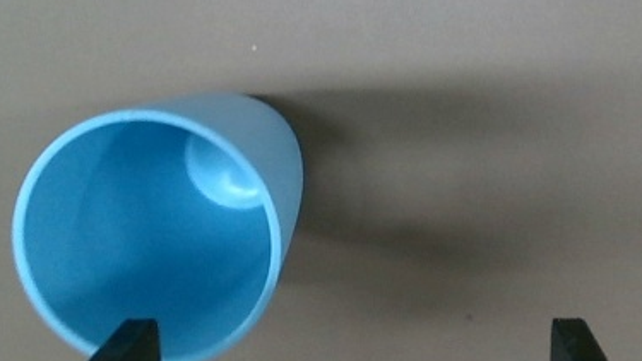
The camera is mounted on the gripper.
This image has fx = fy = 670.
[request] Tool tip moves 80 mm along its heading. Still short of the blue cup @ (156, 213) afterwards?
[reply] yep
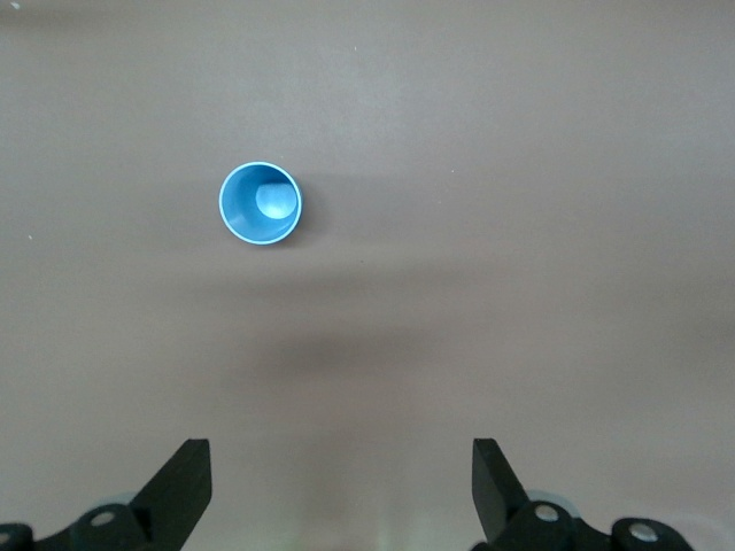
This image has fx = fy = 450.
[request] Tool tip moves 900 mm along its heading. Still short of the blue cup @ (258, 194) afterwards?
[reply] nope
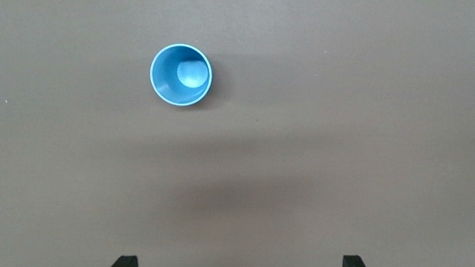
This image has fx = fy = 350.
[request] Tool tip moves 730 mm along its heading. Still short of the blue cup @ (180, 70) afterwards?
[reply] nope
